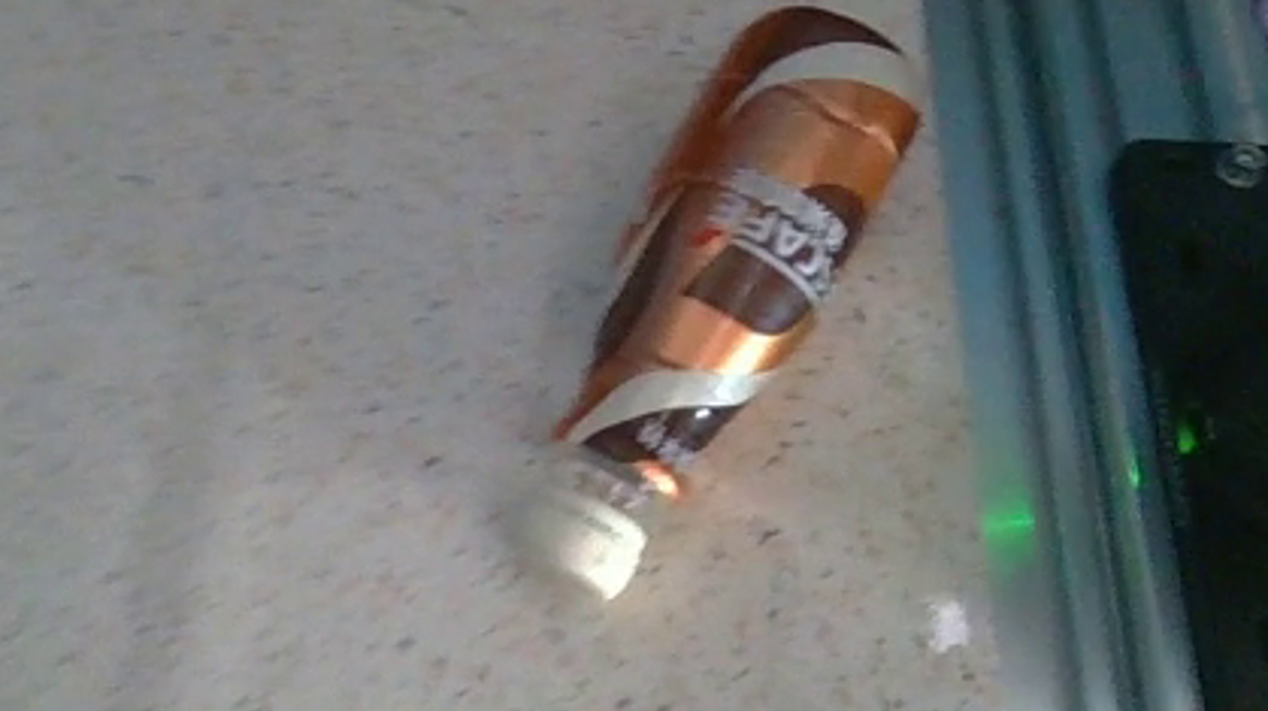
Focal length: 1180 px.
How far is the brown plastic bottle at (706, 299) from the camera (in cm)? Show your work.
True size: about 16.2 cm
Edges: (561, 572), (854, 22)
Size in the image = sqrt((854 - 561)^2 + (572 - 22)^2) = 623 px
Distance = focal length * true size / size in the image = 1180 * 16.2 / 623 = 30.7 cm
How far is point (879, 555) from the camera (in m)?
0.314
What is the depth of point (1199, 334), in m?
0.335
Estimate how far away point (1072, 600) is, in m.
0.316
